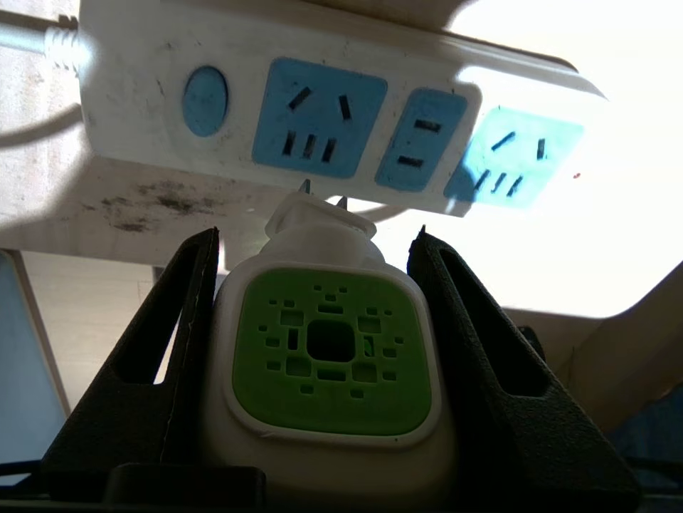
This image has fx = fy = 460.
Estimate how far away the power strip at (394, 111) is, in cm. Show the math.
Real size ≈ 16.9 cm
Edges: (86, 60), (578, 143)
Size in the image = √((578 − 86)² + (143 − 60)²) = 499 px
Depth = focal length × real size ÷ size in the image = 460 × 16.9 ÷ 499 = 15.6 cm
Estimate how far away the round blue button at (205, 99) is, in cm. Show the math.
Real size ≈ 2.2 cm
Edges: (205, 66), (205, 136)
Size in the image = 136 − 66 = 70 px
Depth = focal length × real size ÷ size in the image = 460 × 2.2 ÷ 70 = 14.5 cm
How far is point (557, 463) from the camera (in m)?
0.067
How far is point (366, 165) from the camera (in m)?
0.164
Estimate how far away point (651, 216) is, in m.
0.206
